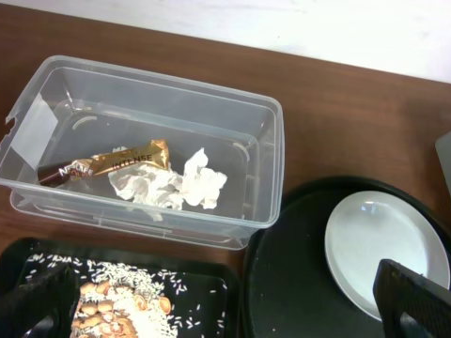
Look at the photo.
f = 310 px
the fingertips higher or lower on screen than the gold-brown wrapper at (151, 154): lower
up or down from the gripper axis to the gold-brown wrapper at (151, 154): down
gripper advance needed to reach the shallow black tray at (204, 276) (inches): 8.8
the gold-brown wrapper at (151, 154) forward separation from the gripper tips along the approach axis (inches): 11.9
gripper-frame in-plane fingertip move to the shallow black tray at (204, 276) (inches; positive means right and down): [-1.2, 8.9]
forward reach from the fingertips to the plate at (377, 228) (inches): 12.1
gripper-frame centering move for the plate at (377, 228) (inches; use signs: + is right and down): [8.9, 8.4]
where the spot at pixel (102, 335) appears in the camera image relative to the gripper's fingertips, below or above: below
